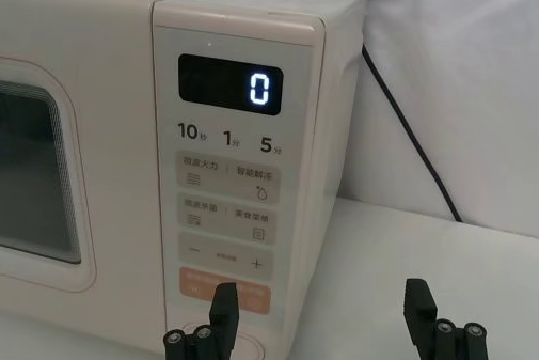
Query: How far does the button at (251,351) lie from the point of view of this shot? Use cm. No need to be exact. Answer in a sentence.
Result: In this image, the depth of the button at (251,351) is roughly 27 centimeters.
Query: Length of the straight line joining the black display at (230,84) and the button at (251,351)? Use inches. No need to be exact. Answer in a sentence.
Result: The distance of the black display at (230,84) from the button at (251,351) is about 7 inches.
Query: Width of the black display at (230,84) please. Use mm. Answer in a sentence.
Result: The physical width of the black display at (230,84) comes out to 23 millimeters.
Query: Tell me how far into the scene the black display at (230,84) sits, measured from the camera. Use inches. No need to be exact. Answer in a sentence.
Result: Measured from the camera, the black display at (230,84) is 8 inches away.
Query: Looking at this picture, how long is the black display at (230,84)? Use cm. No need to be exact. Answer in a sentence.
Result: Judging from the image, the black display at (230,84) is about 5 centimeters long.
